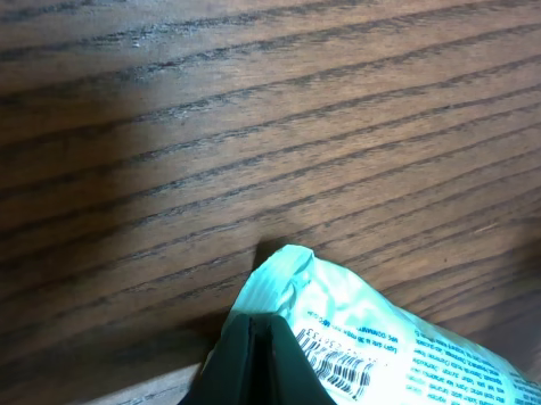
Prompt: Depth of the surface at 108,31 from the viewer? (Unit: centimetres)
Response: 6.7

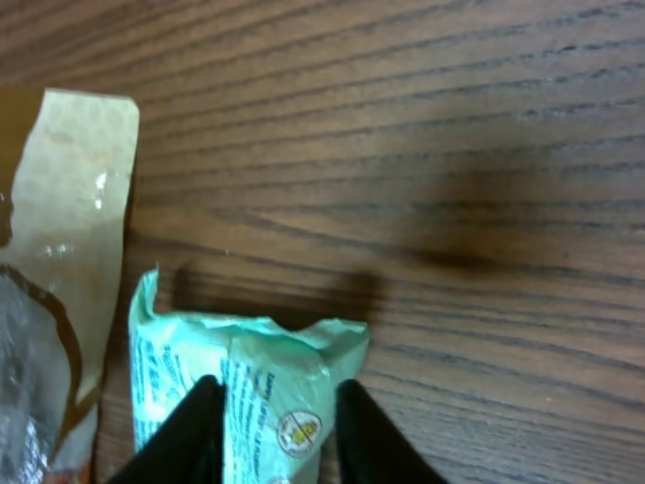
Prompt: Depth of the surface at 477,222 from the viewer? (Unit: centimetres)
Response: 12.4

